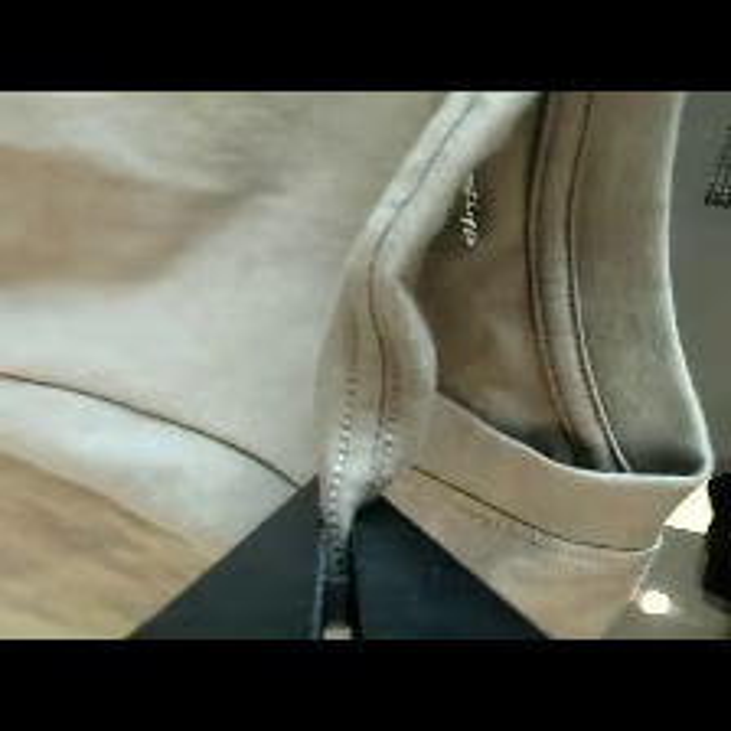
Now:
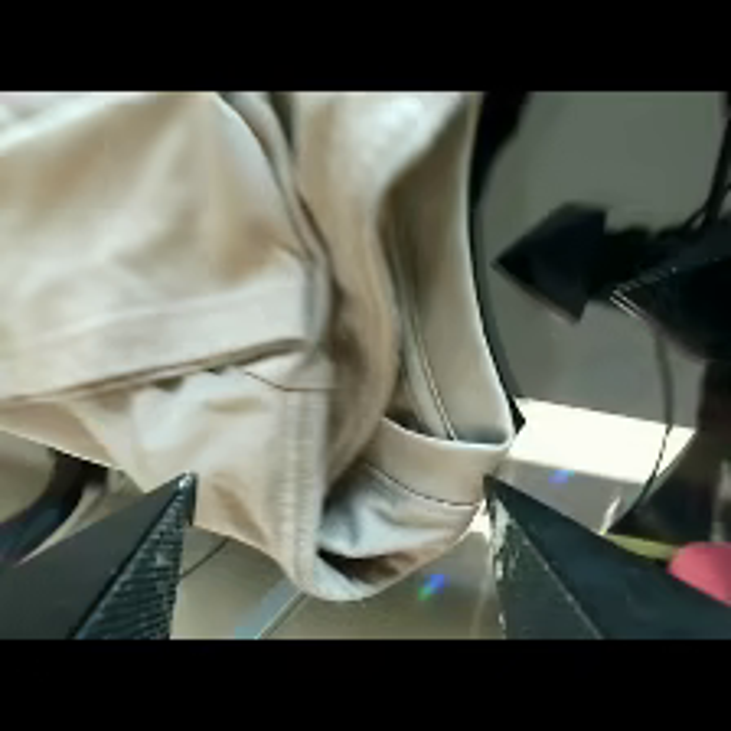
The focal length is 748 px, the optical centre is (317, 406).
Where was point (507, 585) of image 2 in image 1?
on the gripper
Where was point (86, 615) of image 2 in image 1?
on the gripper
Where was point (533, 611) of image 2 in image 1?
on the gripper
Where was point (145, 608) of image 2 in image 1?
on the gripper
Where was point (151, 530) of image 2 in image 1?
on the gripper
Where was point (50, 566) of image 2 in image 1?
on the gripper
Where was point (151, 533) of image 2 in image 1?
on the gripper
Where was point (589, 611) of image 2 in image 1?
on the gripper
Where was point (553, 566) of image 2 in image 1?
on the gripper
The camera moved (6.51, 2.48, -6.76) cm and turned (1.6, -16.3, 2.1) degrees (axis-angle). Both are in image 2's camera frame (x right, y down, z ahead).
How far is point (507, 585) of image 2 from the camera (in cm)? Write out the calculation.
Match in image 1: it moves with the camera, so can't triangulate
Depth by eye ≈ 15.1 cm
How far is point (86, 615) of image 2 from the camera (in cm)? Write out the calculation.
Match in image 1: it moves with the camera, so can't triangulate
Depth by eye ≈ 11.1 cm
